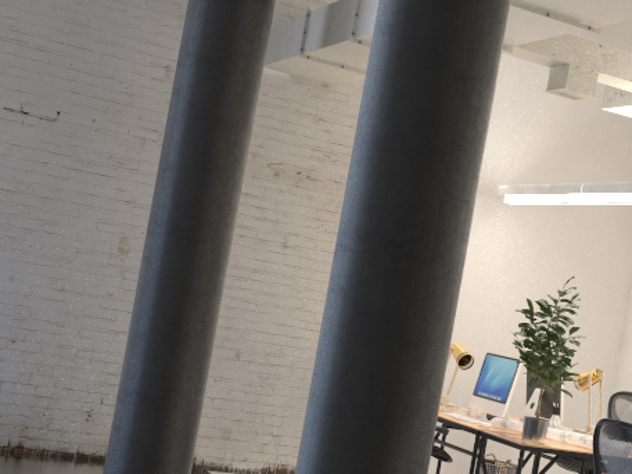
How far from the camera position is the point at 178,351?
7579 millimetres

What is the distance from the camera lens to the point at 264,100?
30.3 feet

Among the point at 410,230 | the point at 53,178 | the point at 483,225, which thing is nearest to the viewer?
the point at 410,230

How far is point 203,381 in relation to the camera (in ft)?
25.3

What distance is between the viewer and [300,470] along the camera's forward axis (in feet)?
15.9

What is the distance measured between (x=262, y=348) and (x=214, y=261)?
69.4 inches

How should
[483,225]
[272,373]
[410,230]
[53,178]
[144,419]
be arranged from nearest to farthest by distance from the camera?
[410,230] → [144,419] → [53,178] → [272,373] → [483,225]

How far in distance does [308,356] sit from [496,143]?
2342 millimetres

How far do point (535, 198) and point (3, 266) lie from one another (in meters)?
3.84

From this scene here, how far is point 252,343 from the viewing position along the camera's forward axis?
926cm

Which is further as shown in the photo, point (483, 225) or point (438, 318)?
point (483, 225)

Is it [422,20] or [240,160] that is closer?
[422,20]

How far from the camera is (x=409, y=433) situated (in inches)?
186

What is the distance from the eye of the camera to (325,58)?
8.44 metres

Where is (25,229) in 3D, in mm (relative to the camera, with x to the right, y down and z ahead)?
(-1957, -45, 8648)

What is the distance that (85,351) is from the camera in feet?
28.9

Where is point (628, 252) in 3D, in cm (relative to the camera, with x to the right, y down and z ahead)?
(271, 13, 1048)

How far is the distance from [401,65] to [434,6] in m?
0.26

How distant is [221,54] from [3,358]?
2653 millimetres

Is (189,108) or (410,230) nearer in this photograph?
(410,230)

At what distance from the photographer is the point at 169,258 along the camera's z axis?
760 centimetres

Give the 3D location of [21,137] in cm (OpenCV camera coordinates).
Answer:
(-197, -66, 863)

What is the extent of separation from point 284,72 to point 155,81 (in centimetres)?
96
